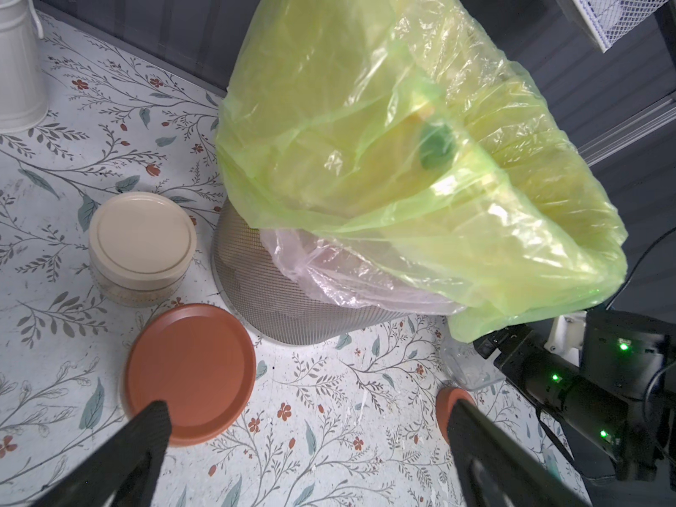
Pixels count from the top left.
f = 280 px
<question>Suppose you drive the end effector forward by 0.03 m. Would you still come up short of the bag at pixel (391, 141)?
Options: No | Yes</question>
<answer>Yes</answer>
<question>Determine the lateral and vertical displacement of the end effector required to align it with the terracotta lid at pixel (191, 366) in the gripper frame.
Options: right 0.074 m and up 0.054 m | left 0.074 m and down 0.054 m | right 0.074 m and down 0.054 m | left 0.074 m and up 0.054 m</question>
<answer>left 0.074 m and down 0.054 m</answer>
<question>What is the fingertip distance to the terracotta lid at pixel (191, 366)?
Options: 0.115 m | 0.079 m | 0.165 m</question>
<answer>0.115 m</answer>
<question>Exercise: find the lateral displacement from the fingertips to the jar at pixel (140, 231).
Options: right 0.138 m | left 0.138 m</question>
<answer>left 0.138 m</answer>
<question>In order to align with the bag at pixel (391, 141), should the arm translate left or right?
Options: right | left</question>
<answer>right</answer>
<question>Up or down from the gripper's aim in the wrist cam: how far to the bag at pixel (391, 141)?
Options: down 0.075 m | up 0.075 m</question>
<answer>up 0.075 m</answer>
